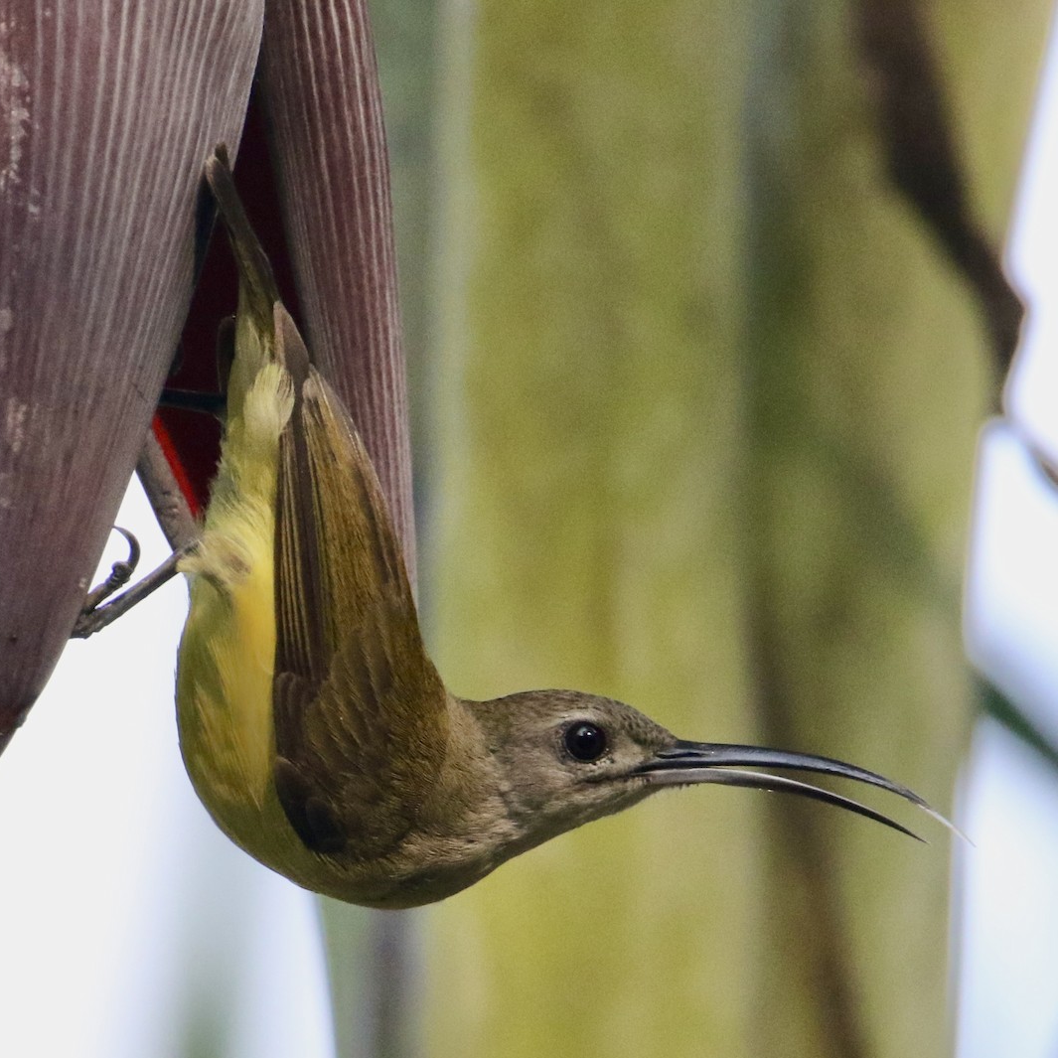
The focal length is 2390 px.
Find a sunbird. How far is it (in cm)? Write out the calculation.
Location: (367, 679)
Opposite edges: (206, 166), (533, 844)
Span in the image = √((533 - 206)² + (844 - 166)²) = 753 px
True span ≈ 7.7 cm
Distance = focal length · true span / span in the image = 2390 · 7.7 / 753 = 24.4 cm
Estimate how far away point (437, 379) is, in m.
0.219
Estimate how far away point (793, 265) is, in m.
0.229
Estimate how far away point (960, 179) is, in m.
0.221
